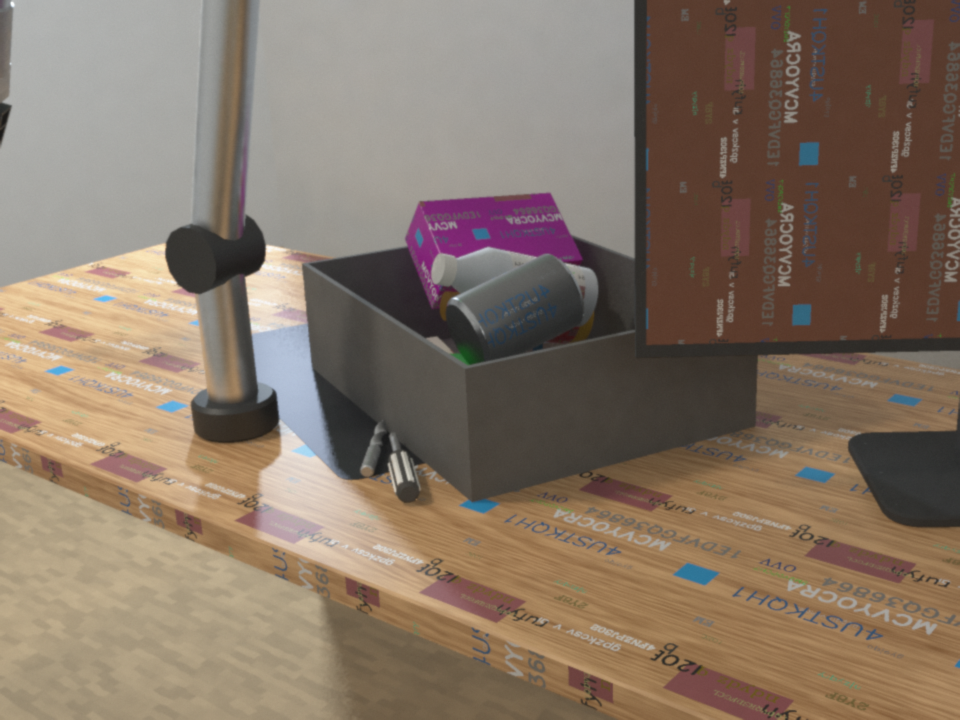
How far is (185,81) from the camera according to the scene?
450.9cm

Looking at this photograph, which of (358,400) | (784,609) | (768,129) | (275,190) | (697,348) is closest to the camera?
(784,609)

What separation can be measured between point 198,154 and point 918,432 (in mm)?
692

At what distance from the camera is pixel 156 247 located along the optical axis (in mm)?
1934

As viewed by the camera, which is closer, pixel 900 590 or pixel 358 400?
pixel 900 590

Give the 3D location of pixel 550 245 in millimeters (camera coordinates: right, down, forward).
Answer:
(76, -123, 1315)

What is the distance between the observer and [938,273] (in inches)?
37.97

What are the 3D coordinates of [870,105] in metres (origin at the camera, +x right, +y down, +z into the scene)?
(0.295, -0.192, 0.924)

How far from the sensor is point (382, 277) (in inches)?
53.96

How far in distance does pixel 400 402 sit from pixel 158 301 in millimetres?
633

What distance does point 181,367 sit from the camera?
1388mm

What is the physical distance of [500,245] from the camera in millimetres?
1292

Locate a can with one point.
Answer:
(515,311)

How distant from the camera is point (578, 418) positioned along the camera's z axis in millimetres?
1056

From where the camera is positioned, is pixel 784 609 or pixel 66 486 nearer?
pixel 784 609

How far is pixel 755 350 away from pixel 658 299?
0.298 feet

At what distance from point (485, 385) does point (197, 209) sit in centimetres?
32.5

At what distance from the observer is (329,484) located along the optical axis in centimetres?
107.6
